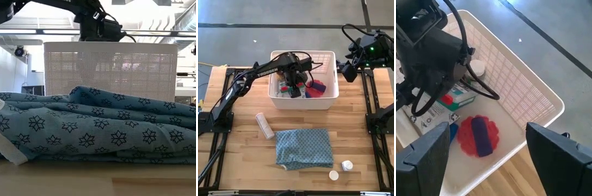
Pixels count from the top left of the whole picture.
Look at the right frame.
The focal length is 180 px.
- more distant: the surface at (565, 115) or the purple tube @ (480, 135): The surface at (565, 115)
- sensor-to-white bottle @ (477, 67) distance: 20.2 inches
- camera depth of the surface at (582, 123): 63.9 inches
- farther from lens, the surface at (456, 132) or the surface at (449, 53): The surface at (456, 132)
